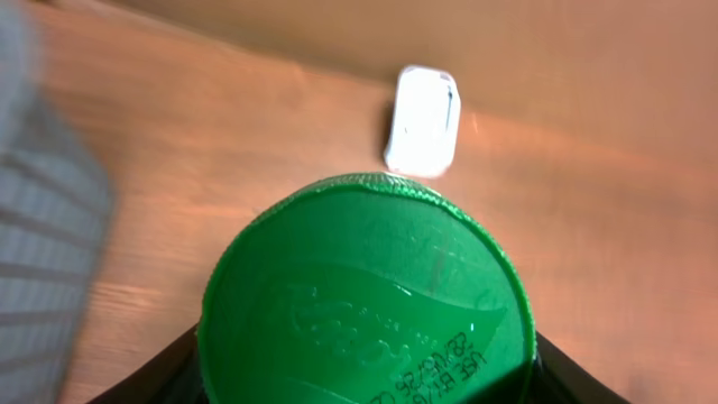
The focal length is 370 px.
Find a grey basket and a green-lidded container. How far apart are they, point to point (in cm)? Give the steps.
Grey basket: at (56, 194), depth ≈ 32.2 cm
Green-lidded container: at (367, 312), depth ≈ 6.7 cm
Offset across the image ≈ 27.4 cm
Depth offset = 32.2 - 6.7 = 25.5 cm
Straight-line distance = sqrt(offset across the image^2 + depth offset^2) = sqrt(27.4^2 + 25.5^2) = 37.4 cm
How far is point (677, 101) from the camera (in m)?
0.575
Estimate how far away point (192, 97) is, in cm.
53.6
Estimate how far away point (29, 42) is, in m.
0.508
